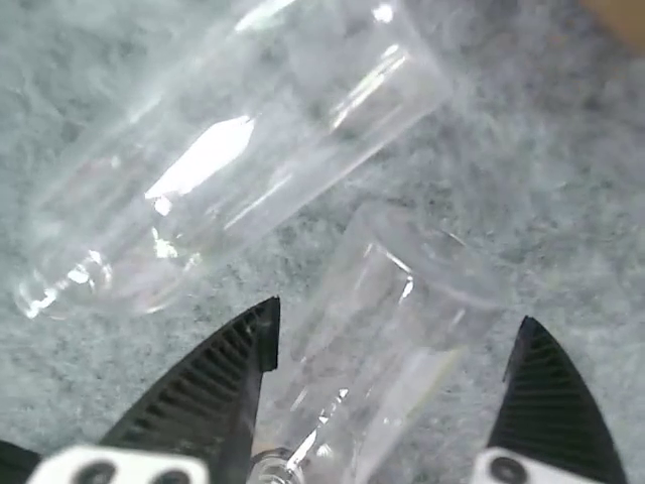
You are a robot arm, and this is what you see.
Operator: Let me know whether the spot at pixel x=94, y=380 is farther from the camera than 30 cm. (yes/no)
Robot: no
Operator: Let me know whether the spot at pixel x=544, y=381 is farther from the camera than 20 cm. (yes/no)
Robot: no
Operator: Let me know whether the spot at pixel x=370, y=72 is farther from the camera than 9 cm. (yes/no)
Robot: yes
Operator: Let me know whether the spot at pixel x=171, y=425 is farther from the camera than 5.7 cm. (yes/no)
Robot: yes
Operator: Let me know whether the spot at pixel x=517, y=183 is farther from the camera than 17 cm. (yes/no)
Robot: no
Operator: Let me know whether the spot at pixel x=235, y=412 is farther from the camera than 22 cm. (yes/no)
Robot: no
